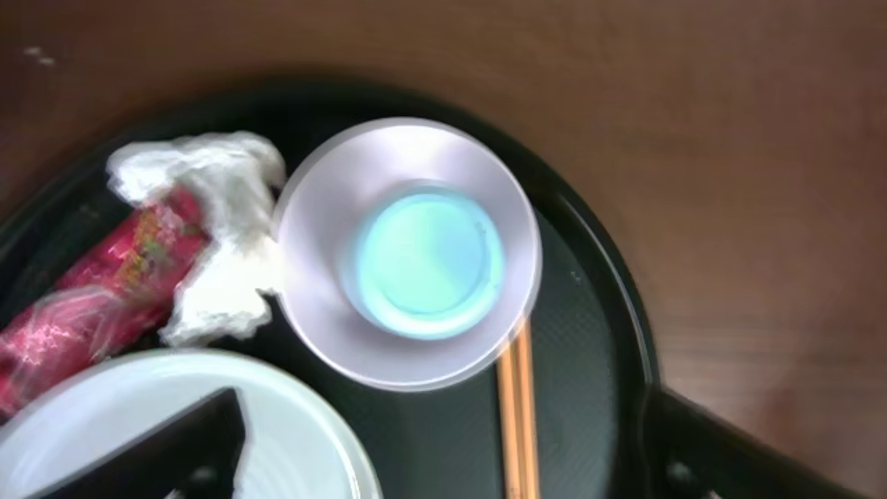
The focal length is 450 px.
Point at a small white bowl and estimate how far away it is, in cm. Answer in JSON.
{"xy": [323, 284], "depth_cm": 20.9}
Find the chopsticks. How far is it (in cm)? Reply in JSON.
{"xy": [516, 416], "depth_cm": 25.1}
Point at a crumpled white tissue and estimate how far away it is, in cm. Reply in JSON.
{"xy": [208, 209], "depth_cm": 21.4}
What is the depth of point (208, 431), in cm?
8.1
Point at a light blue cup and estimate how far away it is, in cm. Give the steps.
Pixel: (423, 261)
Opposite edges: (353, 260), (504, 271)
Apparent size = sqrt((504 - 353)**2 + (271 - 260)**2) = 151 px
Actual size ~ 5.6 cm
Depth = focal length * actual size / apparent size = 450 * 5.6 / 151 = 16.7 cm
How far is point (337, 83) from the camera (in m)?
0.235
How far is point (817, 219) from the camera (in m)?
0.301
